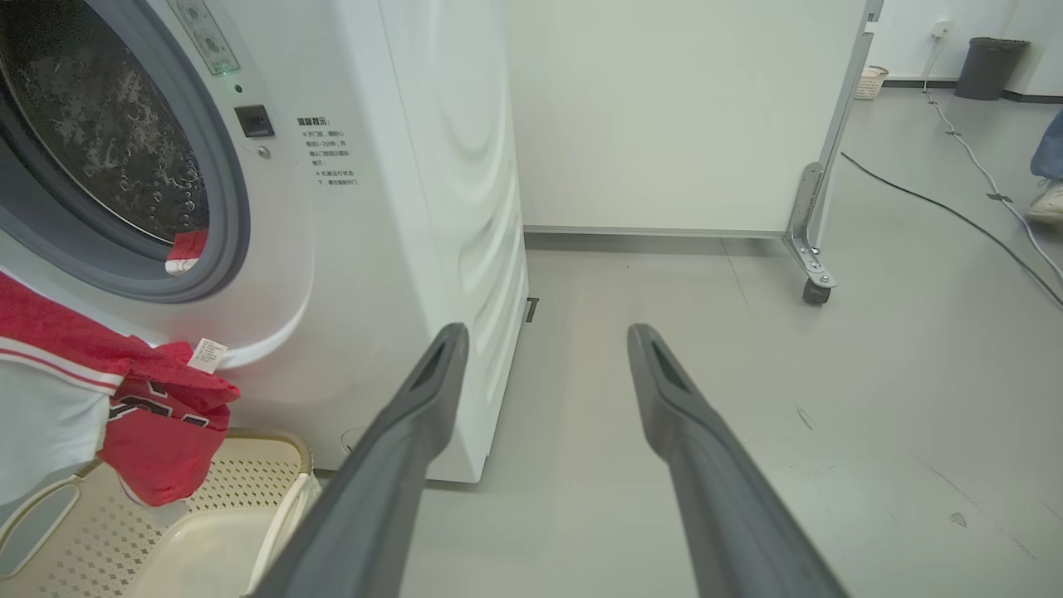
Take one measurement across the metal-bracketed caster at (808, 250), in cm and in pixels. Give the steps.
Actual size ≈ 25.7 cm
Edge pixels: (801, 181), (814, 304)
Size in pixels = √((814 − 801)² + (304 − 181)²) = 124 px
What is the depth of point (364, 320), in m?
0.367
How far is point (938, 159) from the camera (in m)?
1.463
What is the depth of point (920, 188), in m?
1.248
